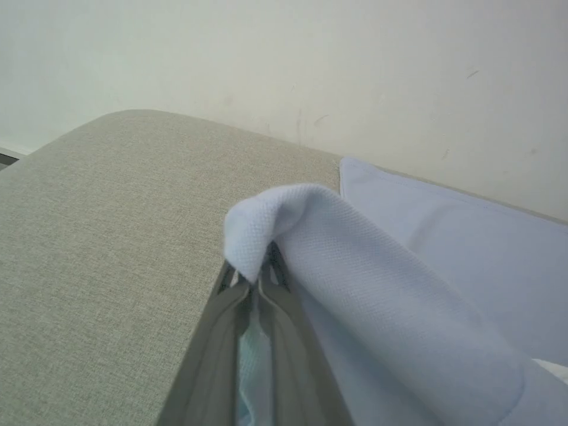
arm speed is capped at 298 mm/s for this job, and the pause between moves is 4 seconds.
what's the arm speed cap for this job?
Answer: 298 mm/s
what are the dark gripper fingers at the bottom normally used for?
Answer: they're used for grabbing and holding things.
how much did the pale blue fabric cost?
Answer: the photo can't tell me what it cost.
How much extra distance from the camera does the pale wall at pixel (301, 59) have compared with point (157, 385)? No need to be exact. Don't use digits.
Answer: Thirty-four centimetres
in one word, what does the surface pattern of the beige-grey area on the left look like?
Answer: speckled
